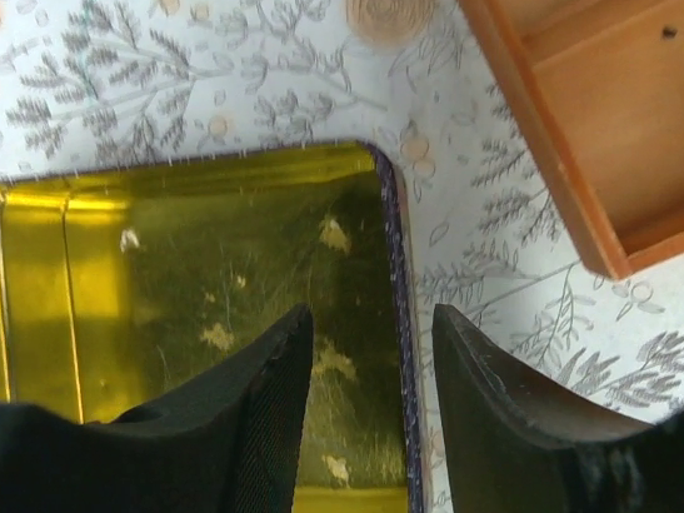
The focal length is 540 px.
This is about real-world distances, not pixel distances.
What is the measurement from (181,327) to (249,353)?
168 mm

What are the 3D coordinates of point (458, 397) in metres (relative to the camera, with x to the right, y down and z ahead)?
(0.022, 0.026, 0.100)

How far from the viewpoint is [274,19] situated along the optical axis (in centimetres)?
24.9

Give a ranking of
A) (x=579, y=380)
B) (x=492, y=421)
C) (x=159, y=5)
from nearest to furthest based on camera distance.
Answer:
(x=492, y=421) < (x=579, y=380) < (x=159, y=5)

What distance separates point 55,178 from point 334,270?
0.119 meters

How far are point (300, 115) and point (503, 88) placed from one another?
90 mm

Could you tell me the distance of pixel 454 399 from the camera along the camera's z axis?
0.343ft

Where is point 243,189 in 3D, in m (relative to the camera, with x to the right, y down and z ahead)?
(-0.045, -0.031, 0.251)

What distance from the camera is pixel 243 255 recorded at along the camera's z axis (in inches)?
10.00

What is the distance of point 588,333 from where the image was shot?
22.3 cm

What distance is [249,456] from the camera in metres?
0.075

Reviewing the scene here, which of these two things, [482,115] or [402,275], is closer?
[402,275]

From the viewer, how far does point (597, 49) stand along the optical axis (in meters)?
0.213

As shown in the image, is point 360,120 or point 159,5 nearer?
point 360,120

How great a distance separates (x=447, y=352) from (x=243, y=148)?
0.562ft

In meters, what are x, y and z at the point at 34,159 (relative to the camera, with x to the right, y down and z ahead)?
(-0.155, -0.049, 0.282)

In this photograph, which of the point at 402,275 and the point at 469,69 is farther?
the point at 469,69

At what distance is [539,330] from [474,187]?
0.223ft

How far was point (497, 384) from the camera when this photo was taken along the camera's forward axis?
8.6cm

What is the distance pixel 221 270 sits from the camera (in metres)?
0.257

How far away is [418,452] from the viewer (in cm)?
20.3

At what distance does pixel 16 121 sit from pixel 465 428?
0.285 m

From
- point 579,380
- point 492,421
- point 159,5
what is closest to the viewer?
point 492,421
